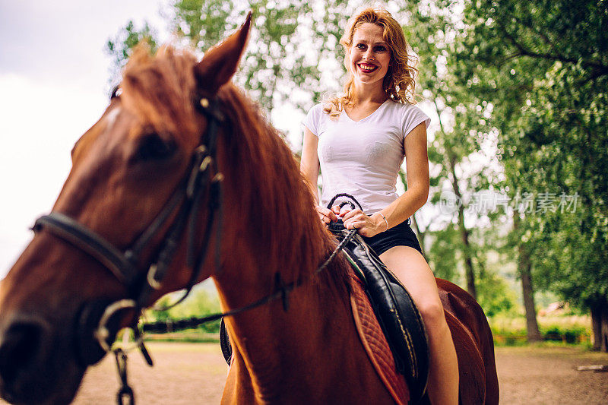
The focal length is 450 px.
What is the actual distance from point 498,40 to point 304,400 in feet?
29.8

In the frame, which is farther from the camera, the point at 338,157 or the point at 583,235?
the point at 583,235

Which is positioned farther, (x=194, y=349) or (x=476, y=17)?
(x=194, y=349)

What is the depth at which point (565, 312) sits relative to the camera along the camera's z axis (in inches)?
1081

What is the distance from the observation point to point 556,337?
92.1ft

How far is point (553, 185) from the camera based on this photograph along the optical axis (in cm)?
859

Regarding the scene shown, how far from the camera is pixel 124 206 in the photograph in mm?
1239

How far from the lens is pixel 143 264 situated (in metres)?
1.29

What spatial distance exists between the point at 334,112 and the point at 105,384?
12.3 m

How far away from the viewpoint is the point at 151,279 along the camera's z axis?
1270mm

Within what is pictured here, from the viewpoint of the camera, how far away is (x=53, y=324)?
1.17m

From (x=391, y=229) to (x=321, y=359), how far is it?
3.45 feet

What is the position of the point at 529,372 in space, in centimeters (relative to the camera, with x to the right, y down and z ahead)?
(765, 578, 1517)

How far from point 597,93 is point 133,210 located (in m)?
8.80

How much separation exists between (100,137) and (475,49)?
9224 millimetres

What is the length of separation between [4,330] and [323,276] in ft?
3.99

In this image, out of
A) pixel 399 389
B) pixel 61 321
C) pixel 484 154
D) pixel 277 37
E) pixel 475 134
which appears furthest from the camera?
pixel 277 37

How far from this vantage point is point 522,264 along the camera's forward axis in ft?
79.9

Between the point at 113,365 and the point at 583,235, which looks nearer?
the point at 583,235

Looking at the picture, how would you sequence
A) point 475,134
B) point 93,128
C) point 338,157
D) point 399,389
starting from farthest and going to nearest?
1. point 475,134
2. point 338,157
3. point 399,389
4. point 93,128

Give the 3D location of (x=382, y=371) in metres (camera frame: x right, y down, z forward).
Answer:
(0.34, 0.74, 1.95)

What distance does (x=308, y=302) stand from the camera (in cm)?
182

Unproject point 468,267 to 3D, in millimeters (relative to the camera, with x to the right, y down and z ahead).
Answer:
(9143, 3590, 24844)
